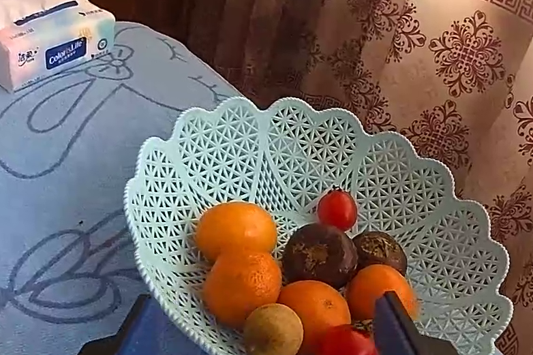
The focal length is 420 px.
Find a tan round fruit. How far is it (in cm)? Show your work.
Location: (273, 336)
Endpoints: (243, 345), (302, 329)
Span in the image = sqrt((302 - 243)^2 + (345 - 329)^2) = 61 px
Physical span ≈ 2.5 cm
Distance from the camera = focal length * physical span / span in the image = 420 * 2.5 / 61 = 17.2 cm
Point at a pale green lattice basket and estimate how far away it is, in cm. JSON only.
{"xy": [292, 145], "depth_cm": 29.6}
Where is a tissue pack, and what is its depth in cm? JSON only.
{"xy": [43, 36], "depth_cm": 32.0}
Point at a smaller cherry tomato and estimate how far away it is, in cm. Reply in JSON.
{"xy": [337, 210], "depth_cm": 26.9}
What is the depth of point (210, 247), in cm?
21.7
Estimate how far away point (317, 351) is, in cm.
16.8
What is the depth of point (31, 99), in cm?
31.1
